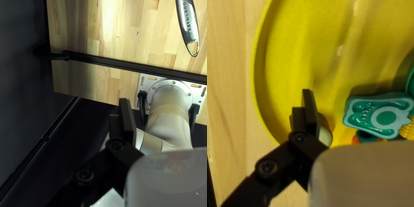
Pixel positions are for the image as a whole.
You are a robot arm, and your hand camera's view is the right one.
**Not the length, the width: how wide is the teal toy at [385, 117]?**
5.5 centimeters, roughly.

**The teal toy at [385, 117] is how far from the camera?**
It's roughly 18.3 centimeters from the lens.

